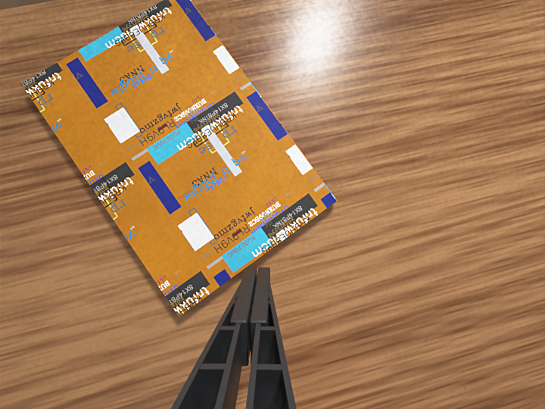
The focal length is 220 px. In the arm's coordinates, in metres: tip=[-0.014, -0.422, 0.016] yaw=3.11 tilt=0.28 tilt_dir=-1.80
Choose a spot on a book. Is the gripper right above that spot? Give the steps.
Book: pixel (179, 149)
Where the gripper would land: (259, 260)
Error right in the image ≈ -0.073 m
Error up in the image ≈ 0.100 m
Image right, in the arm's axes = (cos(yaw), sin(yaw)) = (cos(3.11), sin(3.11)) = (-1.000, 0.032)
Image up, in the arm's axes = (-sin(yaw), cos(yaw)) = (-0.032, -1.000)
Move = error right · image right + error up · image up = -0.073 · (-1.000, 0.032) + 0.100 · (-0.032, -1.000) = (0.070, -0.102) m
Target = tip + move = (-0.014, -0.422) + (0.070, -0.102) = (0.056, -0.524) m
Distance to move = √(0.070² + (-0.102)²) = 0.124 m
Lined up (within 0.02 m)? 0.124 ≥ 0.02, so no
